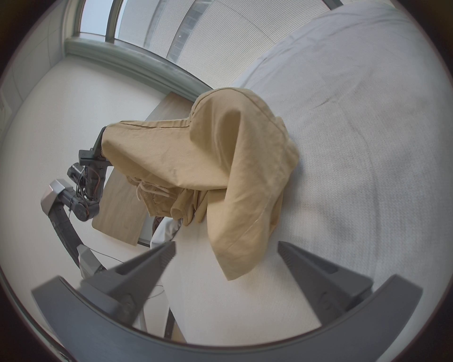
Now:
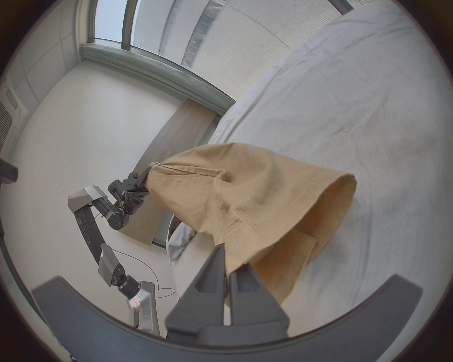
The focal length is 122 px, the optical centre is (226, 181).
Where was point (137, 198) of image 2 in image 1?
moved
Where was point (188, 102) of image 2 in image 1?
[171, 95]
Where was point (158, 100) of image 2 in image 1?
[140, 93]
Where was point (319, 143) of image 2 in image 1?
[305, 115]
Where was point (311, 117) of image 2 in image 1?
[295, 94]
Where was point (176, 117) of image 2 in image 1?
[158, 110]
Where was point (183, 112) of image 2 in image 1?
[166, 105]
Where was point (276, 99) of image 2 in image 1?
[260, 84]
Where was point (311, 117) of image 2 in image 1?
[296, 94]
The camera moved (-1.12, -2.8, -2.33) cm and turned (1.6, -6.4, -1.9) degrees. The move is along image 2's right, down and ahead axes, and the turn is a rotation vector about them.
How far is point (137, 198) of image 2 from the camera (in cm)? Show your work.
Same point in image 1: it moved, so can't triangulate
Estimated depth ≈ 32.8 cm
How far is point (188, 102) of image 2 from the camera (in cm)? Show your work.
Same point in image 1: (171, 95)
Lens distortion: too large to triangulate
Estimated depth ≈ 120.2 cm
